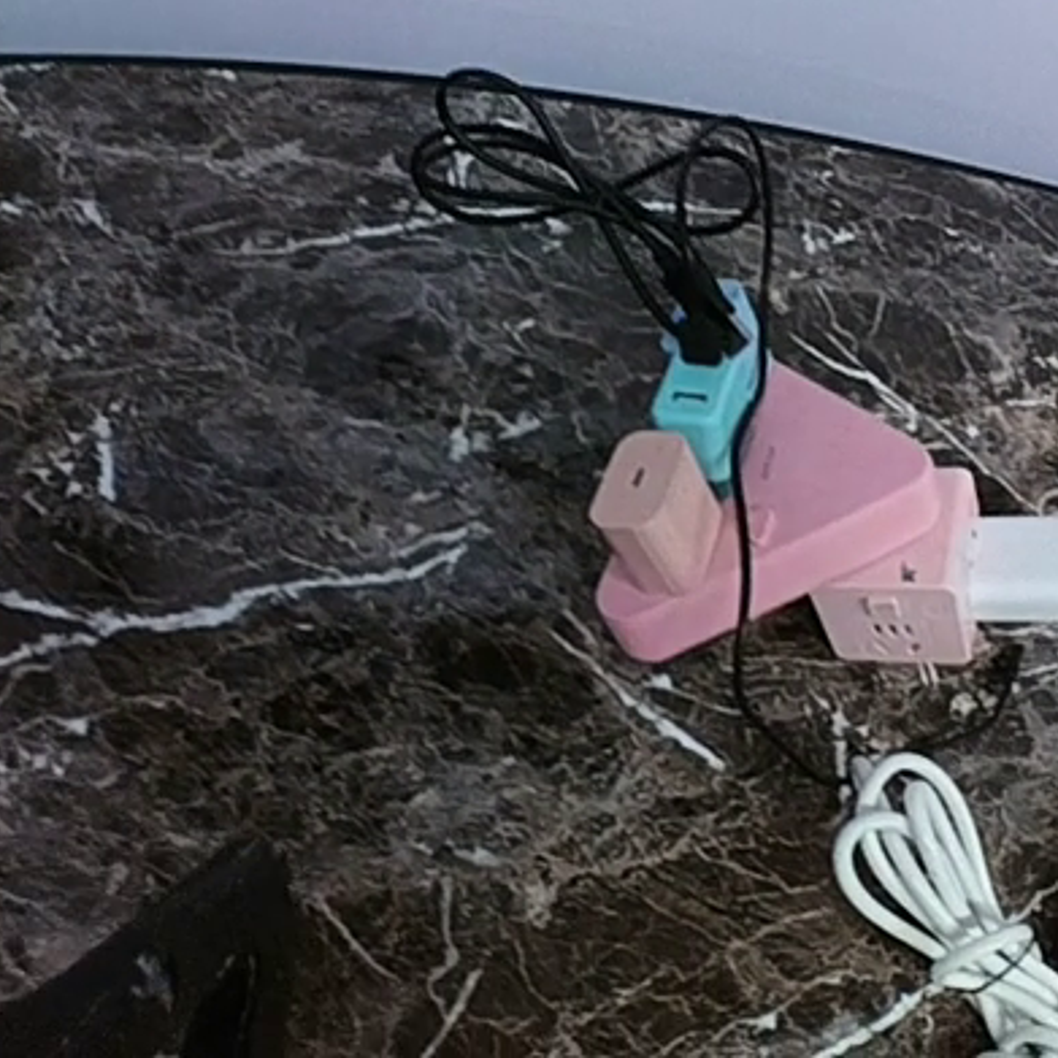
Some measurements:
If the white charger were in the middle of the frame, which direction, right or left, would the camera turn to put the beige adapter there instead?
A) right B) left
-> B) left
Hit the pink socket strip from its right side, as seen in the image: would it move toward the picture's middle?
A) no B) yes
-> B) yes
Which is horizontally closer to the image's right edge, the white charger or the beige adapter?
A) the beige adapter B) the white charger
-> B) the white charger
